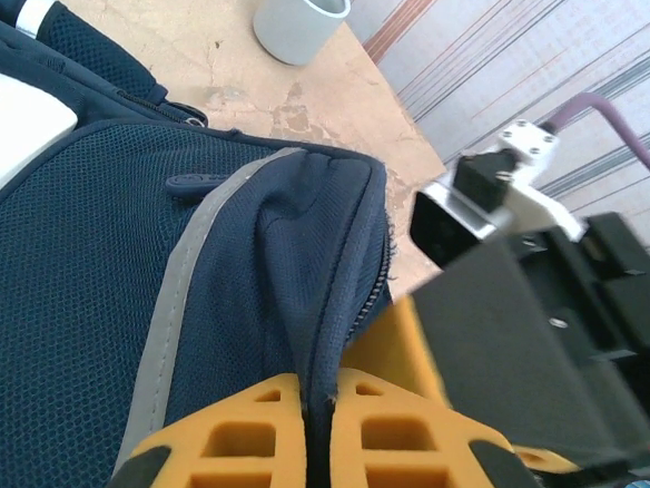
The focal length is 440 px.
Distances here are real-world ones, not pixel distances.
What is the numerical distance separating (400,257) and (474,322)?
0.33 m

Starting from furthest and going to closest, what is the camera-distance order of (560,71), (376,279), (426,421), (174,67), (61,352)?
(560,71) → (174,67) → (61,352) → (376,279) → (426,421)

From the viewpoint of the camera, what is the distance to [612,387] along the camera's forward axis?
99mm

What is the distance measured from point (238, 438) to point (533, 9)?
57.7cm

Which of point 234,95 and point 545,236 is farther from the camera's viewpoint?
point 234,95

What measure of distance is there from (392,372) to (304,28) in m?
0.40

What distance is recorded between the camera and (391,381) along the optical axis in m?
0.10

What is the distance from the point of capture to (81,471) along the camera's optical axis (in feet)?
0.43

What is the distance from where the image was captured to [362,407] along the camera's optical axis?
0.07m

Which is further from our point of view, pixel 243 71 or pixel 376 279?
pixel 243 71

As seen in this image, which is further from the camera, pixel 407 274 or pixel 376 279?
pixel 407 274

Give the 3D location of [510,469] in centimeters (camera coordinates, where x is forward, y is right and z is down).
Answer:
(5.7, 2.4, 2.9)

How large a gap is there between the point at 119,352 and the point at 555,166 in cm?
56.5

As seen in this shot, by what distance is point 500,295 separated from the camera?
0.352 ft

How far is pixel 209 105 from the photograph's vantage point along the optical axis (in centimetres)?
37.3

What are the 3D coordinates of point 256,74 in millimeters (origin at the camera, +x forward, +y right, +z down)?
(421, -67, -166)

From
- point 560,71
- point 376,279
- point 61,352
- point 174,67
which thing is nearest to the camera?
point 376,279

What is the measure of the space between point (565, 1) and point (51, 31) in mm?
504

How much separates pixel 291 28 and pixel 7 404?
1.273 feet

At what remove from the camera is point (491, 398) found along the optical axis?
95 millimetres

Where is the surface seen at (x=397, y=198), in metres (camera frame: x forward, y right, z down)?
(0.470, 0.078, -0.048)

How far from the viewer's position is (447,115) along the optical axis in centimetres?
60.7

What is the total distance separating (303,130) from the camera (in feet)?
1.40
